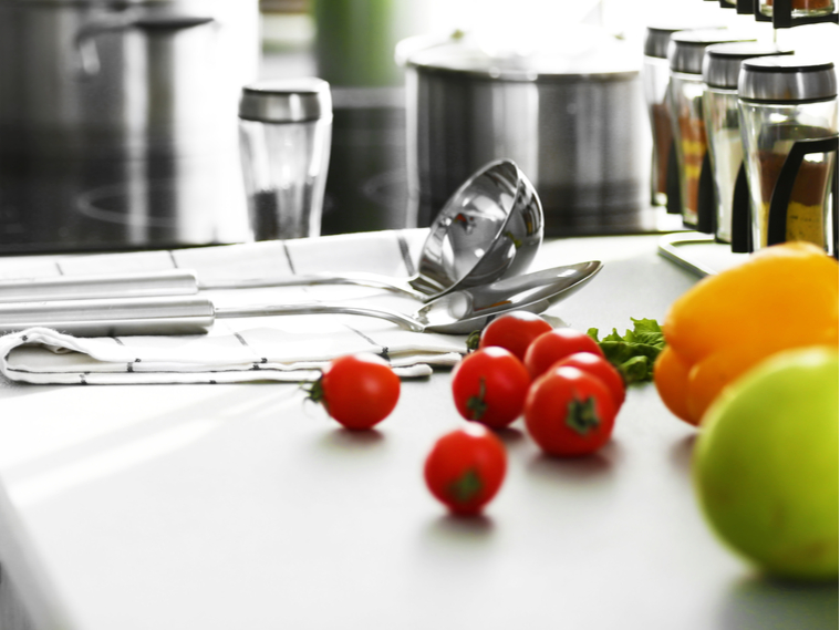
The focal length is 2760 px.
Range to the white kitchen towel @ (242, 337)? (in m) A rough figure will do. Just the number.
1.3
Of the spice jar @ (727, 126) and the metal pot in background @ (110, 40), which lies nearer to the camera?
spice jar
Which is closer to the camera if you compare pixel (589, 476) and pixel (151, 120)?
pixel (589, 476)
